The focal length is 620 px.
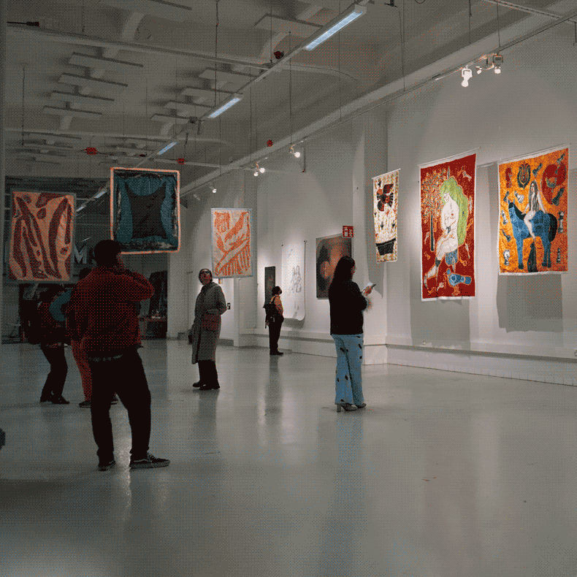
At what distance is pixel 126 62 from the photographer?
1167cm

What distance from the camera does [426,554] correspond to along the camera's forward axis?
2908mm

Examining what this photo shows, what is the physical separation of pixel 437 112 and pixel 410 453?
8.11 metres

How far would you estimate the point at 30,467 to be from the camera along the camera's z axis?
15.1 feet

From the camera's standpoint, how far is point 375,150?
13078 millimetres

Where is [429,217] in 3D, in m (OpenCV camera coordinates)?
(2.58, -1.30, 11.28)

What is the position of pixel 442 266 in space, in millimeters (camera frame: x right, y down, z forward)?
(2745, -383, 10977)

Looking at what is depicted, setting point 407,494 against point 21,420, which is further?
point 21,420

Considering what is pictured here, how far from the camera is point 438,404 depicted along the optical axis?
7312 mm

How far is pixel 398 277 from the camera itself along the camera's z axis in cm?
1262

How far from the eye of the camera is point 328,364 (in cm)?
1277

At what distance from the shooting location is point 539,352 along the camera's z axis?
9.17 metres

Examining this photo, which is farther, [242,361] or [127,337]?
[242,361]

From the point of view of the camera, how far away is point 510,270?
31.3 ft

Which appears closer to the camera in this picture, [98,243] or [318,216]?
[98,243]

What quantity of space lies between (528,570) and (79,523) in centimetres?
229

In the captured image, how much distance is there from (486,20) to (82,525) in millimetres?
9832

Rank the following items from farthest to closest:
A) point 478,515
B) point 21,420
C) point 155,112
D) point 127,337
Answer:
point 155,112 > point 21,420 > point 127,337 > point 478,515

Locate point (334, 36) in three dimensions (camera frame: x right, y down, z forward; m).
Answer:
(0.91, -4.96, 12.13)

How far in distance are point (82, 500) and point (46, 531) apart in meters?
0.50

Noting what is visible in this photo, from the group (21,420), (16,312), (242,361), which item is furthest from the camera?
(16,312)

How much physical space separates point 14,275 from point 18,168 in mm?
10496

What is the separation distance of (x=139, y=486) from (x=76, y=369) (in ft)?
29.0
